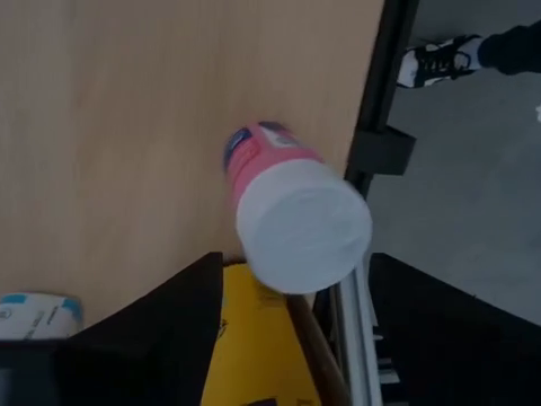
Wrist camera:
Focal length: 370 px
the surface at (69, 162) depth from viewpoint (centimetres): 15.9
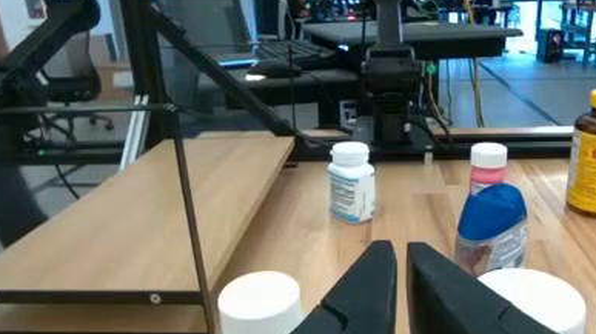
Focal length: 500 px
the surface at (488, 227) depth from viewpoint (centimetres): 36.1
